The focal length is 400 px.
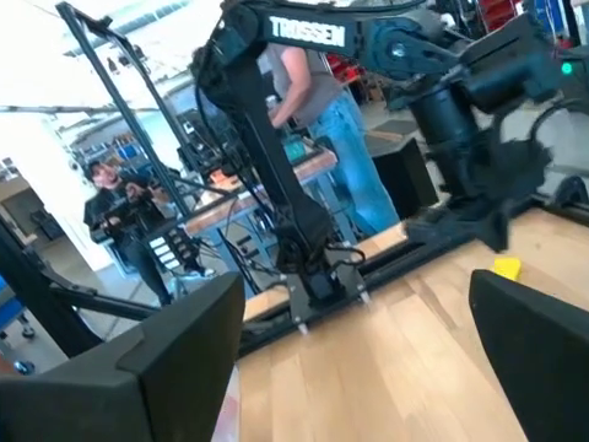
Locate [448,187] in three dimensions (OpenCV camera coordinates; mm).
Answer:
(159, -35, 398)

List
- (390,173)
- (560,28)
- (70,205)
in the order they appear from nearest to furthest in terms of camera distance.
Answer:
(390,173) < (560,28) < (70,205)

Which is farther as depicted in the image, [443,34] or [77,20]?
[77,20]

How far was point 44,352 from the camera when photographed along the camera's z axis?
354.4 cm

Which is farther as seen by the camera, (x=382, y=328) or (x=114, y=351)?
(x=382, y=328)

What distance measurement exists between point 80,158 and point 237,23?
15.876 ft

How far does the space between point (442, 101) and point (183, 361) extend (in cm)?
37.0

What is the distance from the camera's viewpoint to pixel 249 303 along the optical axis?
78.1 centimetres

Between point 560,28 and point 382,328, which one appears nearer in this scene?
point 382,328

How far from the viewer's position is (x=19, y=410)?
3.9 cm

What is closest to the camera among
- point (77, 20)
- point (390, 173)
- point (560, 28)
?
point (77, 20)

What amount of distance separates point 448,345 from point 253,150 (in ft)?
1.170

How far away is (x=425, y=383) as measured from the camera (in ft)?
1.351

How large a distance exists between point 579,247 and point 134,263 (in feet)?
6.241

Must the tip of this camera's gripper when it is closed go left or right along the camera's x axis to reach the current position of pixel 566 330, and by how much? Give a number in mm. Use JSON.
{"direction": "right", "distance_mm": 29}

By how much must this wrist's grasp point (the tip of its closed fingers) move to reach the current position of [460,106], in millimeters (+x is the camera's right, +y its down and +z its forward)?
(142, -129, 263)

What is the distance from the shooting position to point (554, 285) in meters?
0.440

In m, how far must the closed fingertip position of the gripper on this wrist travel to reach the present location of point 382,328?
0.450

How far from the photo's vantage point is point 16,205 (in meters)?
4.766

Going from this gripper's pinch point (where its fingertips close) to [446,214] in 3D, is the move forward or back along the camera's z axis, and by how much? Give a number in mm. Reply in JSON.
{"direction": "forward", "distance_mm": 277}

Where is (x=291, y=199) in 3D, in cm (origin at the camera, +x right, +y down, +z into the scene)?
(-0.3, -3.1, 57.6)

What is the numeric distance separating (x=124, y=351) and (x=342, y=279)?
577 mm

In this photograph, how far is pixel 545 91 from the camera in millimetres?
324

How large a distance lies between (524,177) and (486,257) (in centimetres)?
22.5

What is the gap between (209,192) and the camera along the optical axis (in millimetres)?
2193

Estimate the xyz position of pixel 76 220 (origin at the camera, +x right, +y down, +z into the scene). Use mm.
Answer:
(-2534, -8, 4849)

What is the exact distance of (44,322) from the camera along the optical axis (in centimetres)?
59.2
